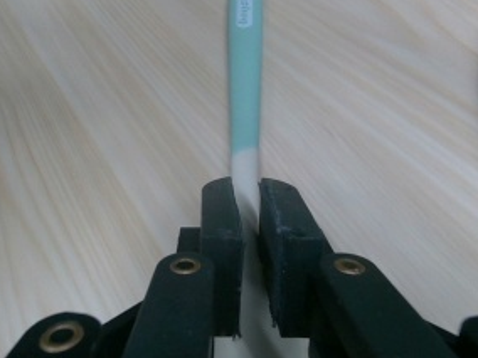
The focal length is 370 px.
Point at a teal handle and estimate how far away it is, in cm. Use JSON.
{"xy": [244, 78], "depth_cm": 14.7}
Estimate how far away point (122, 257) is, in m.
0.117
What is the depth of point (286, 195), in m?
0.087
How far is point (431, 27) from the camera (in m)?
0.155
